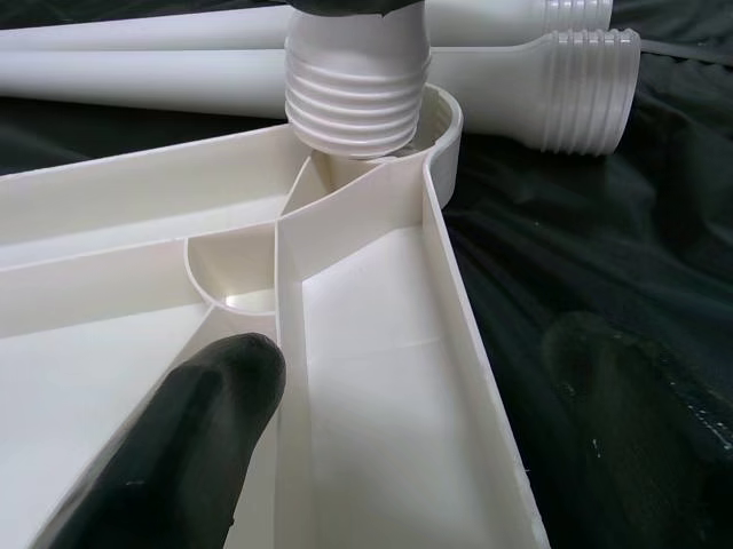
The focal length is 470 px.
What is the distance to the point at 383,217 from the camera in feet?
0.618

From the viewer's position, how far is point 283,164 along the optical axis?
21.1 cm

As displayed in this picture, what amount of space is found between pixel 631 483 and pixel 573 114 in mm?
171

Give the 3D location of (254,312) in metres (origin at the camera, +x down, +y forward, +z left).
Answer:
(0.014, 0.171, 0.043)

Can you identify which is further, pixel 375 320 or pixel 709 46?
pixel 709 46

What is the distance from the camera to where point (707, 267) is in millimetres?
165

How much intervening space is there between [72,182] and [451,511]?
204 millimetres

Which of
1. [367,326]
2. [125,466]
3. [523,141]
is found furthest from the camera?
[523,141]

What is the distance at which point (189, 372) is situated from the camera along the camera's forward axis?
0.250 feet

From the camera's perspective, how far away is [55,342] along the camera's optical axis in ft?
0.608

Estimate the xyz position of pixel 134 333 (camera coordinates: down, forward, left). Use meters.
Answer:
(0.023, 0.184, 0.094)

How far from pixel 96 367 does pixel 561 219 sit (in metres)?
0.193

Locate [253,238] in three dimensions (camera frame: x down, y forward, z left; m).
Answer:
(-0.013, 0.169, 0.043)

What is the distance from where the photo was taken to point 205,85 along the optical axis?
0.252m

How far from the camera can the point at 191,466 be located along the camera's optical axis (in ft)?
0.209

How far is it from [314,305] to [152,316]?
0.066 m

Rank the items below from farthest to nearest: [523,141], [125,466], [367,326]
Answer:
[523,141], [367,326], [125,466]

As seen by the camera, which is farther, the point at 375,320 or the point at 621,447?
the point at 375,320

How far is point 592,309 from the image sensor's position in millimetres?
163

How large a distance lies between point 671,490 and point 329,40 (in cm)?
14.6

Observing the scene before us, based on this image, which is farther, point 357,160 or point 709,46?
point 709,46

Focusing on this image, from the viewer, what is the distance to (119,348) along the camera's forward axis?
0.594ft

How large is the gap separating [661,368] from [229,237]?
0.139 m
